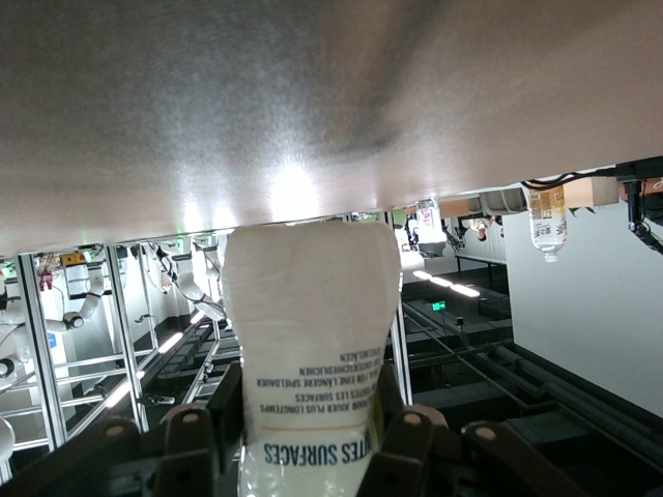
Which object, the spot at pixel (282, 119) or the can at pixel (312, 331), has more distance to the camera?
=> can at pixel (312, 331)
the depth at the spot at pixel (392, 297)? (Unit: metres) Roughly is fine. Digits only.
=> 0.13
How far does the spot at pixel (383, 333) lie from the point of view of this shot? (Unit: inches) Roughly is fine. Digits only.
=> 5
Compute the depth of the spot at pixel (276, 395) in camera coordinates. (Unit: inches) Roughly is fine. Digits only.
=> 5
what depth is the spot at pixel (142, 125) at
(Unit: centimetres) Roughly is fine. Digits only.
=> 7
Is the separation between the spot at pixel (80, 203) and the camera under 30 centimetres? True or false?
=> true
